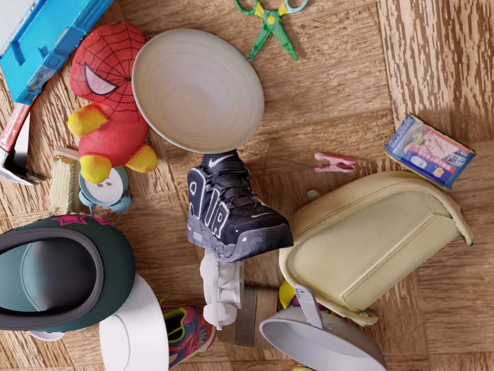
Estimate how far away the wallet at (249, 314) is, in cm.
80.1
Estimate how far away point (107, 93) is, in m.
0.612
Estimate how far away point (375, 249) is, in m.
0.608
